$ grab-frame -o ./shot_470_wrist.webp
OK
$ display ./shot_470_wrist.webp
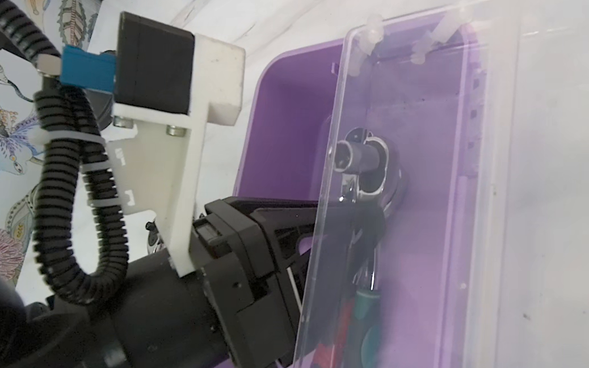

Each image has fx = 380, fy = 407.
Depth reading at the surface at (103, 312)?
16.0 cm, roughly.
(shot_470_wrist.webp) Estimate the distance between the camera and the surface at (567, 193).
It's 19.3 cm away.
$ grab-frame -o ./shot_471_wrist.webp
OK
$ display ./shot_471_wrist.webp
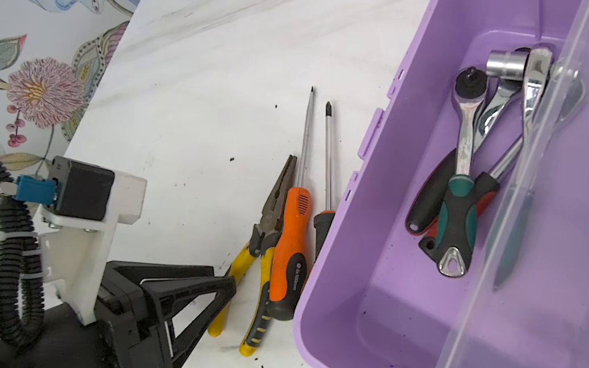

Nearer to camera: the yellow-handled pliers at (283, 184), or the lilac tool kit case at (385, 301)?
Going with the lilac tool kit case.
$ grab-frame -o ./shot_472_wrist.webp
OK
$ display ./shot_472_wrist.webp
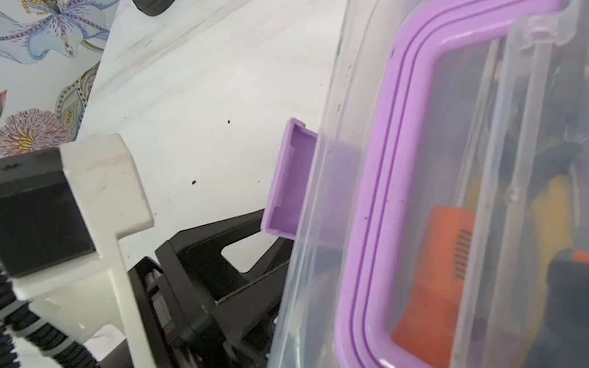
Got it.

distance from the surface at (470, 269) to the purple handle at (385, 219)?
Somewhere around 2.9 cm.
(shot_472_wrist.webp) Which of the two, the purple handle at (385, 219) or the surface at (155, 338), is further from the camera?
The surface at (155, 338) lies farther out.
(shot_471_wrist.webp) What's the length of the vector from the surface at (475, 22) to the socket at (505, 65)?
Just about 5.7 cm.
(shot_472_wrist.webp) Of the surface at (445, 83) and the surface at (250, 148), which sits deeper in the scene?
The surface at (250, 148) is the farther one.
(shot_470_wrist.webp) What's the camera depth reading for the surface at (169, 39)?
Roughly 16.2 cm.
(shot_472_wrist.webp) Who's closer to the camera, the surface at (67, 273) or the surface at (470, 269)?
The surface at (470, 269), it seems.
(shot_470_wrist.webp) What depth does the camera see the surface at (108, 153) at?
That's 16.8 cm.
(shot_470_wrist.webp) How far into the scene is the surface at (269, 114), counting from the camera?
Depth: 30.7 cm.
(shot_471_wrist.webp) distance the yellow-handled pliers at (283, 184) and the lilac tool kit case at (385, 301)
The distance is about 13.6 cm.
